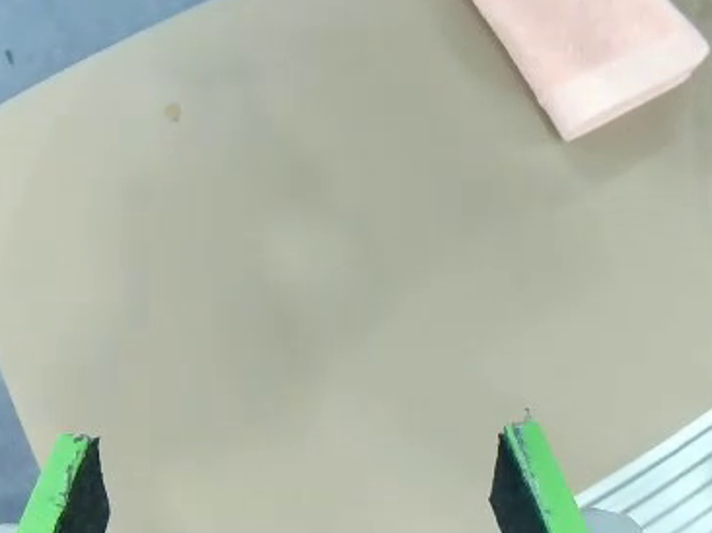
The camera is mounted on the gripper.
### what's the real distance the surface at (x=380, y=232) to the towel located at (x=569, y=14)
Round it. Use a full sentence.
The distance of the surface at (x=380, y=232) from the towel located at (x=569, y=14) is about 28 centimeters.

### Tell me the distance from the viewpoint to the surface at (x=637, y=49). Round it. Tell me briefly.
The camera depth at the surface at (x=637, y=49) is 63 centimeters.

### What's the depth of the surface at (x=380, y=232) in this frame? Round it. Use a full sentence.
The surface at (x=380, y=232) lies at roughly 65 centimeters from the camera.

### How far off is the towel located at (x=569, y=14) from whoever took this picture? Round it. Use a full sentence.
The towel located at (x=569, y=14) is at a depth of 63 centimeters.

